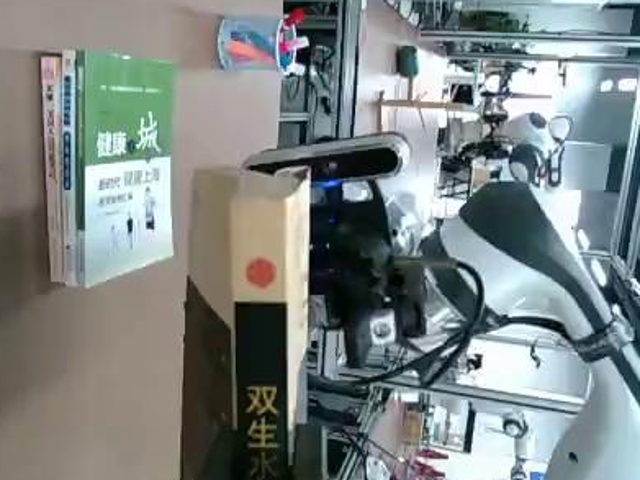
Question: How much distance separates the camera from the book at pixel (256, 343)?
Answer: 0.124 m.

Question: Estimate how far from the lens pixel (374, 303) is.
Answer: 0.456 m.

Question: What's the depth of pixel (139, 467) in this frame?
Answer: 0.883 m.

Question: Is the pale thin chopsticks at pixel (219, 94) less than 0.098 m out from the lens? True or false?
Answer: I can't see the pale thin chopsticks here.

